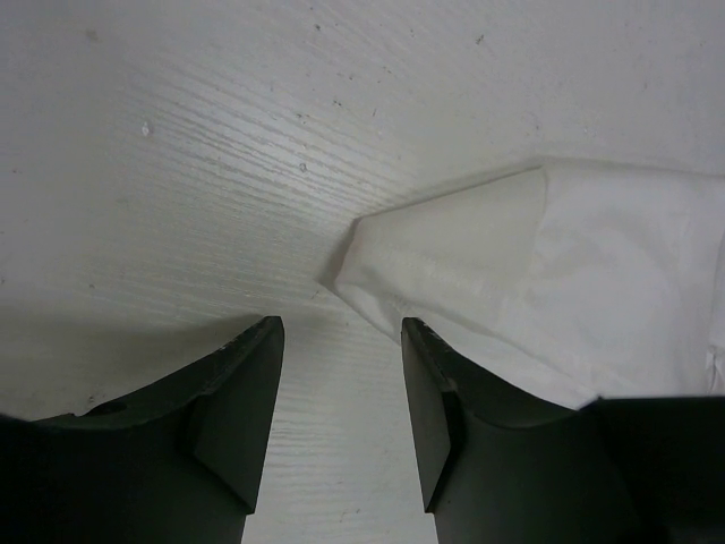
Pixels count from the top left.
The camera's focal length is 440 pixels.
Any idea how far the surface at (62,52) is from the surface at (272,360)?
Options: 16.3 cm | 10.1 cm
10.1 cm
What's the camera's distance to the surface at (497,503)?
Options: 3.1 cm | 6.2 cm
6.2 cm
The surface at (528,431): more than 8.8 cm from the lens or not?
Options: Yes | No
No
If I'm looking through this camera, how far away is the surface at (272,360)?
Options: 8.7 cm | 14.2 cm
14.2 cm
